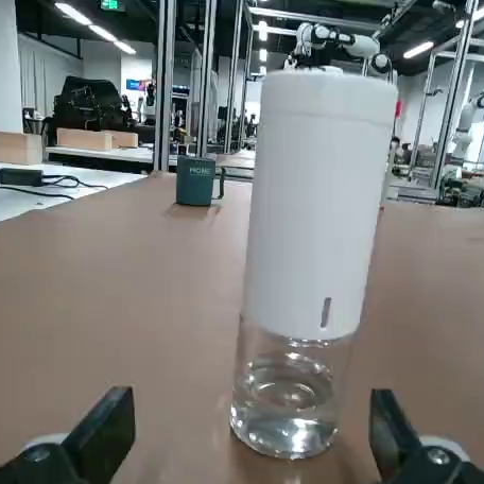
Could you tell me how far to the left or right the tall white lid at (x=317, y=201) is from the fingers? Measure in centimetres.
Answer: 2.5 cm to the right
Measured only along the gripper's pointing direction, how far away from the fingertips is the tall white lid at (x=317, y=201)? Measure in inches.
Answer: 1.1 in
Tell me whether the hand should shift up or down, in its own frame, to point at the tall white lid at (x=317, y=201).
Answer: up
